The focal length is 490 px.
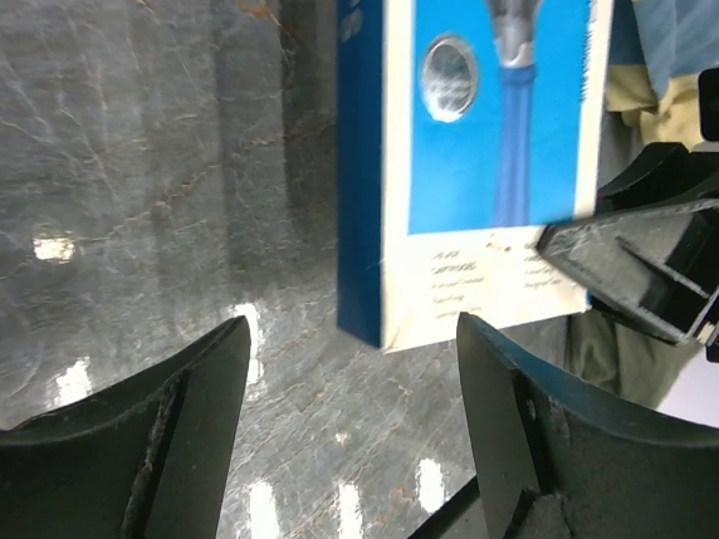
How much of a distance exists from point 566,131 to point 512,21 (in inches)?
1.92

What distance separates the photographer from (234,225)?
0.196 metres

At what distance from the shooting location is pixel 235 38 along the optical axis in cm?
18.8

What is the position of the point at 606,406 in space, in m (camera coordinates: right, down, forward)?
(0.041, 0.023, 0.081)

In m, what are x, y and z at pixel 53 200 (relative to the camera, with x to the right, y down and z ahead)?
(-0.092, -0.021, 0.146)

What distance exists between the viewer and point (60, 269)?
15.0 cm

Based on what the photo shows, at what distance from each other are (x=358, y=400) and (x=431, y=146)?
0.497ft

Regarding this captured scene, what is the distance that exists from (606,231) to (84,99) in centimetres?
20.4

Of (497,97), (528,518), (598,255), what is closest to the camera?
(528,518)

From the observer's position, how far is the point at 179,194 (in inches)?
6.95

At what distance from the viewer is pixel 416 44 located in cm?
15.8

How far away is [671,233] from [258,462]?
21.3cm

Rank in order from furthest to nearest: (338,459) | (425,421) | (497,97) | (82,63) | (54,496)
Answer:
(425,421) → (338,459) → (497,97) → (82,63) → (54,496)

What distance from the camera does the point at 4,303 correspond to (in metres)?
0.140

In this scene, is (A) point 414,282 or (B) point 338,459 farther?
(B) point 338,459

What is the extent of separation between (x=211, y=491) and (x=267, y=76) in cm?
15.8

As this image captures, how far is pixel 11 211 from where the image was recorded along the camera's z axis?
139 mm

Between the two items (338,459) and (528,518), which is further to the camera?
(338,459)

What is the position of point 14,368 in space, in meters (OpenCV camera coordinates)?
(-0.101, 0.029, 0.143)

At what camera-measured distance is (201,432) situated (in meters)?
0.104

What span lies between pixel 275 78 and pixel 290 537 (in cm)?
21.1

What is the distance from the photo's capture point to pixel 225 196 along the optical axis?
0.628ft

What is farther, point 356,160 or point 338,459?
point 338,459
